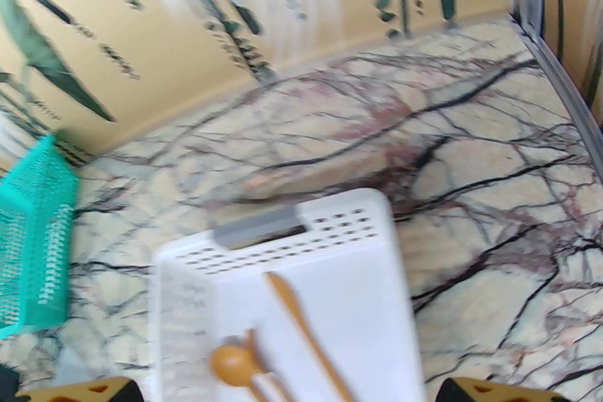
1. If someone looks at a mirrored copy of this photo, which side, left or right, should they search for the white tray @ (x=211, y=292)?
right
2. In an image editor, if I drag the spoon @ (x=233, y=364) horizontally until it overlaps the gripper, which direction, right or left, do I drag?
right
